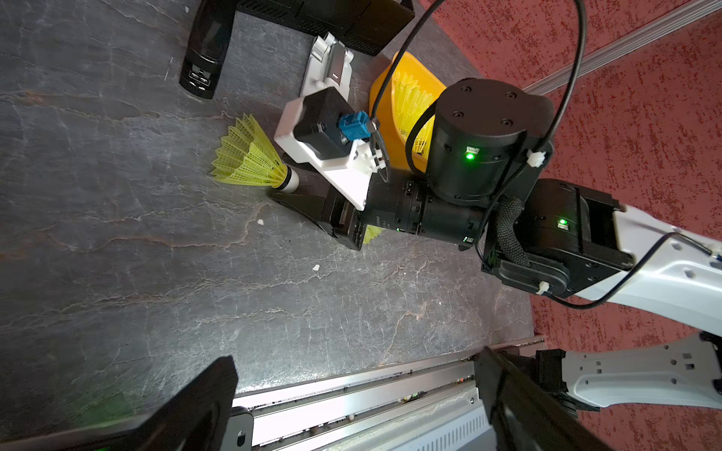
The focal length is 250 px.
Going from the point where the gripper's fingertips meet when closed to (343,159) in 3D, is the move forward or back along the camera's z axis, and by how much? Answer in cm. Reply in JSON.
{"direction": "forward", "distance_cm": 7.5}

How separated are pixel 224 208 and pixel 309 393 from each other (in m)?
0.199

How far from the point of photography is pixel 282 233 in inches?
10.95

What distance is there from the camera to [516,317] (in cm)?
64.2

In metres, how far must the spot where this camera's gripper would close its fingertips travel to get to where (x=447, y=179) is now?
0.134

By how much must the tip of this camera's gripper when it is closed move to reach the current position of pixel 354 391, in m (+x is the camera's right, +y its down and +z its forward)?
(-0.003, 0.138, 0.209)

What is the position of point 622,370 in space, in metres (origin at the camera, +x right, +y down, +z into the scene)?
(0.358, 0.186, 0.341)

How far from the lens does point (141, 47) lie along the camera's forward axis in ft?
0.730

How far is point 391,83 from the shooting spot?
347 mm

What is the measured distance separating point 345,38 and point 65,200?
1.205ft

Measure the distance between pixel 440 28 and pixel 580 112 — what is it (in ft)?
1.644

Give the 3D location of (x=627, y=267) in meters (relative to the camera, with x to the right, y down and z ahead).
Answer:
(0.189, 0.029, 0.177)

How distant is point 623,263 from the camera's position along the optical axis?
177 millimetres

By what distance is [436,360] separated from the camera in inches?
16.14

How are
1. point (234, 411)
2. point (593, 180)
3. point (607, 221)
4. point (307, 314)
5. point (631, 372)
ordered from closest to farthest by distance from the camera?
point (607, 221), point (234, 411), point (307, 314), point (631, 372), point (593, 180)

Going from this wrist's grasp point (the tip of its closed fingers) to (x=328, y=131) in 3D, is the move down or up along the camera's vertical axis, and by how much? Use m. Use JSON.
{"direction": "up", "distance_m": 0.102}

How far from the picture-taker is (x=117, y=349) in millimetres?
182

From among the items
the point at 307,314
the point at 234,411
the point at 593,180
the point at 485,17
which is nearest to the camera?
the point at 234,411

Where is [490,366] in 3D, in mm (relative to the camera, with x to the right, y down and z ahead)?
(46, 47, 88)

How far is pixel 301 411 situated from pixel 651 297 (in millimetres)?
315

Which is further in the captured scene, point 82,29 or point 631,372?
point 631,372

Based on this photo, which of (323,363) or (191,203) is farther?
(323,363)

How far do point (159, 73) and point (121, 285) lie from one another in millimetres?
174

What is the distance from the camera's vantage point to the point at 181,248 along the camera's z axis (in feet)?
0.712

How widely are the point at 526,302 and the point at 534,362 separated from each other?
0.909 ft

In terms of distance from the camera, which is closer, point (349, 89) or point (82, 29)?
point (82, 29)

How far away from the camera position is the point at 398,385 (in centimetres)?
35.0
